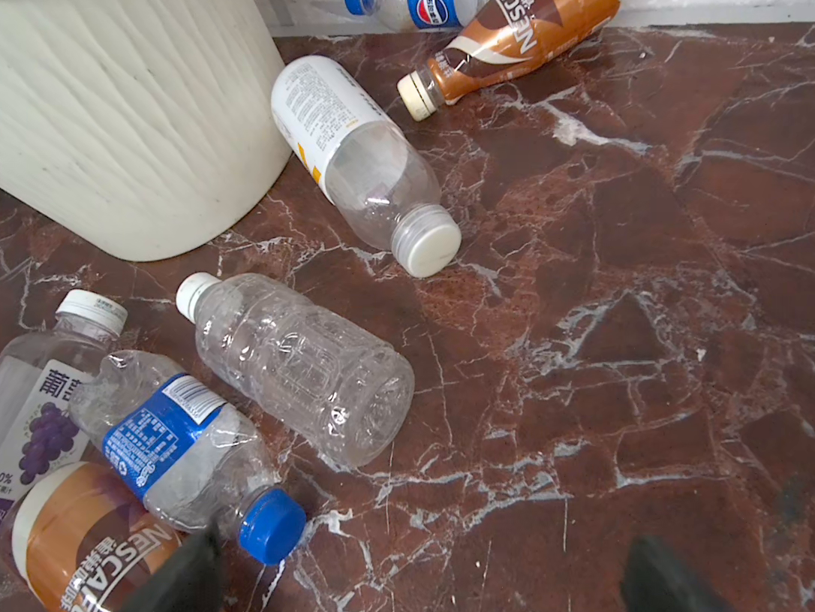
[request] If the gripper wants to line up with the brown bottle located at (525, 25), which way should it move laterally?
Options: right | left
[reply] right
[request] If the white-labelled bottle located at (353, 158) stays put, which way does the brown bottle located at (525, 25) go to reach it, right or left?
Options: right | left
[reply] left
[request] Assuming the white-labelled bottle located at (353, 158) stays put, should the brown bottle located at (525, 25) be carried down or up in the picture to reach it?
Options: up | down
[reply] down
